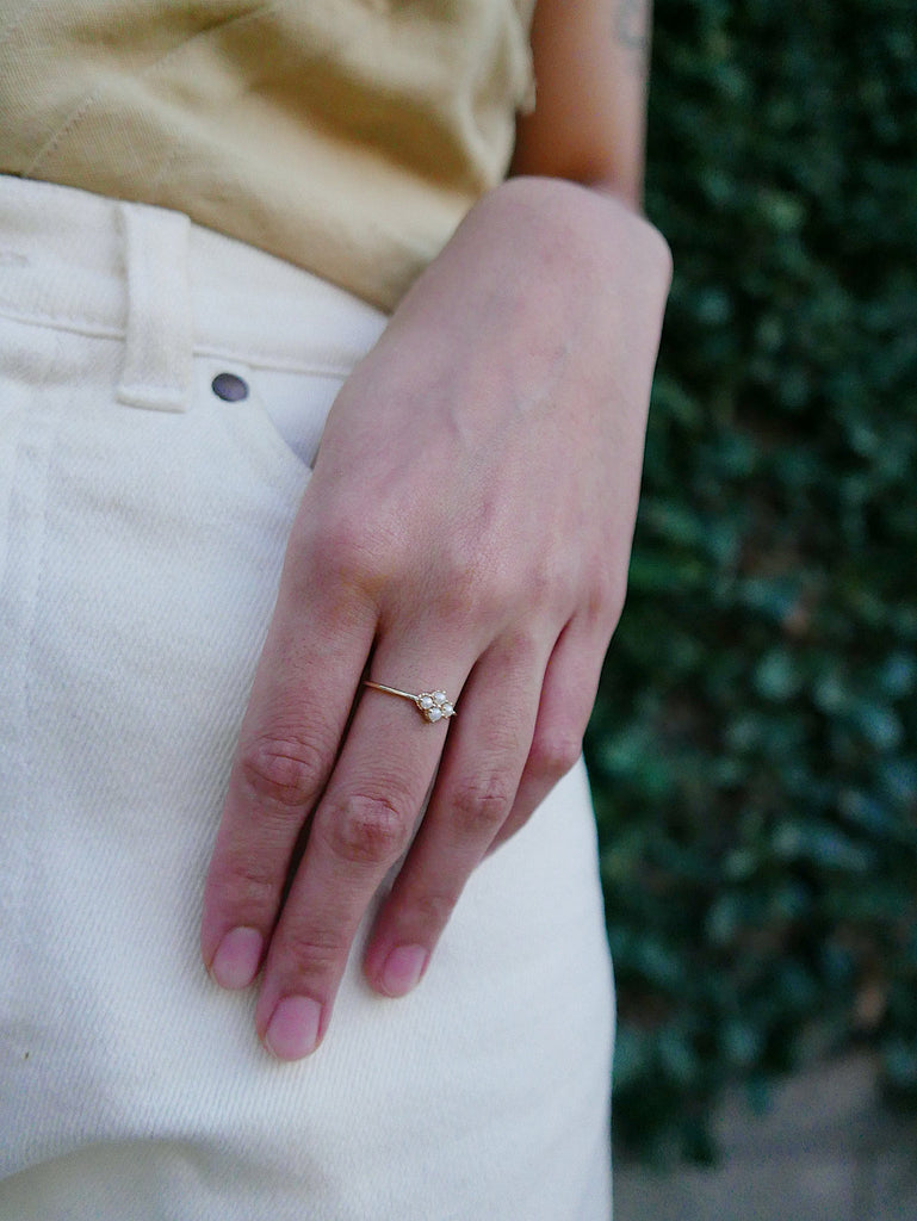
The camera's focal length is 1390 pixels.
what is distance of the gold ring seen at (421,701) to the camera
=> 29.1 cm
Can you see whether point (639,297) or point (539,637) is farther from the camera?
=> Point (639,297)
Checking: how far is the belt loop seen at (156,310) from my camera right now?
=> 31.0 cm
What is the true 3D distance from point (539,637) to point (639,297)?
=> 10.7 cm
